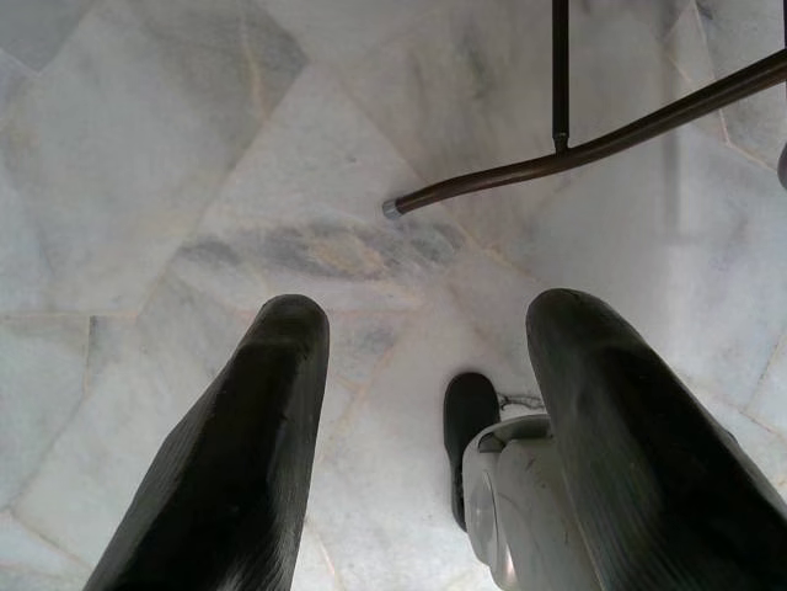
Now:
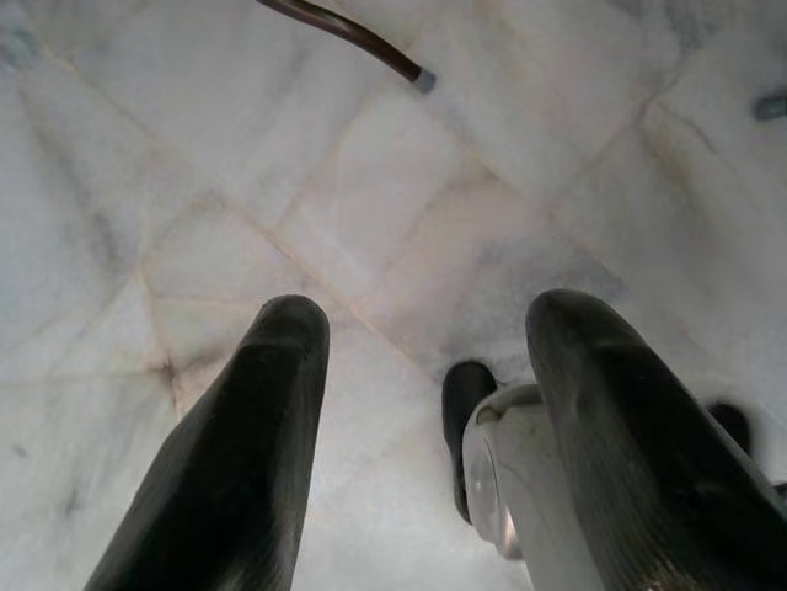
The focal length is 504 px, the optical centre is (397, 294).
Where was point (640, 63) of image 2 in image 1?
hidden
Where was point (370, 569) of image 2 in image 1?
out of view
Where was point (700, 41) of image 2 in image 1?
hidden
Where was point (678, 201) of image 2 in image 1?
hidden
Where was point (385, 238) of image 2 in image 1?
hidden
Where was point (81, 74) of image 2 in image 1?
out of view
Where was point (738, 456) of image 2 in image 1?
on the gripper
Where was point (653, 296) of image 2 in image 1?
hidden
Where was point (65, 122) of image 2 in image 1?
out of view
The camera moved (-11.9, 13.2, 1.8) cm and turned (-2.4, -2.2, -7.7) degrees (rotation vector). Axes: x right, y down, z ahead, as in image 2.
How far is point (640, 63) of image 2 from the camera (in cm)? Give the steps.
Same point in image 1: hidden, so can't triangulate
Estimated depth ≈ 63.2 cm
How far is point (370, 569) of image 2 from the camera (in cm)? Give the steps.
Same point in image 1: out of view, so can't triangulate
Estimated depth ≈ 63.4 cm
